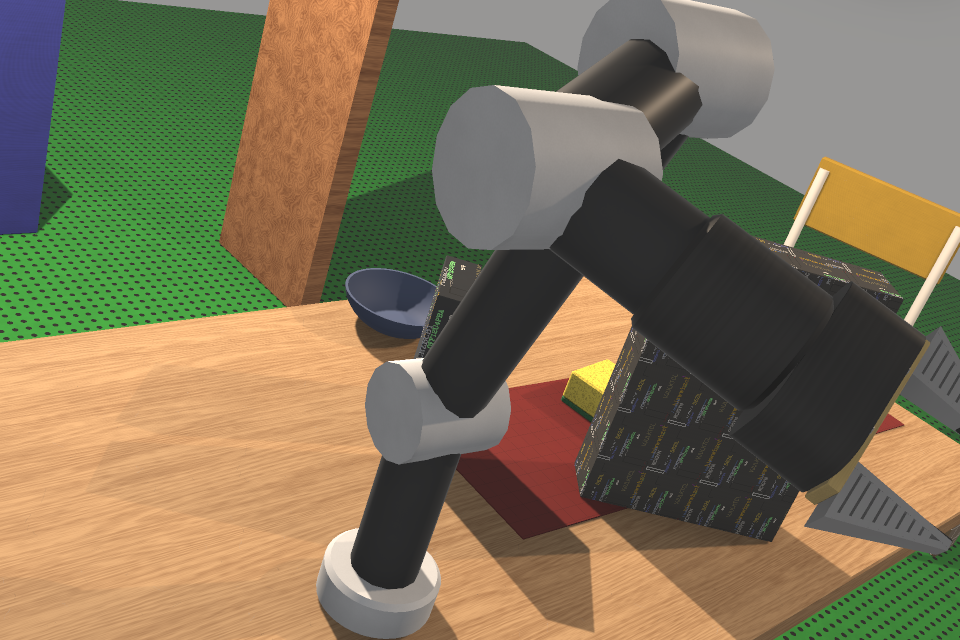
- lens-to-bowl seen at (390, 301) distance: 125.0 centimetres
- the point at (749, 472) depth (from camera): 101.4 centimetres
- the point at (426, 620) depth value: 80.7 centimetres
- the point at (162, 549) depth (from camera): 79.8 centimetres
